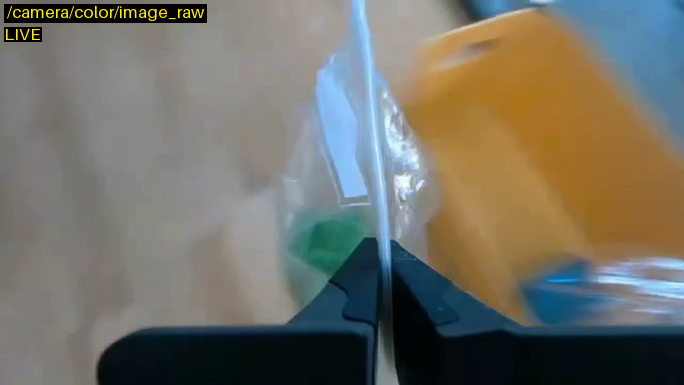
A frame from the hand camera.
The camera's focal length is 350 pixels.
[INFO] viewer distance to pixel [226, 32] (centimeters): 35.5
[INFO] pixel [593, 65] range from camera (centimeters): 29.9
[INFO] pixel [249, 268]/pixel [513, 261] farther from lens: pixel [513, 261]
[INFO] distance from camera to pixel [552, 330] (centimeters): 3.6
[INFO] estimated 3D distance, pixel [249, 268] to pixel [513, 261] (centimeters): 25.3
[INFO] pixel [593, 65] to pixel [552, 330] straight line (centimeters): 35.0
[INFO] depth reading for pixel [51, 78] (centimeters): 29.8
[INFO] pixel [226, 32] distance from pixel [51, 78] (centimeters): 15.8
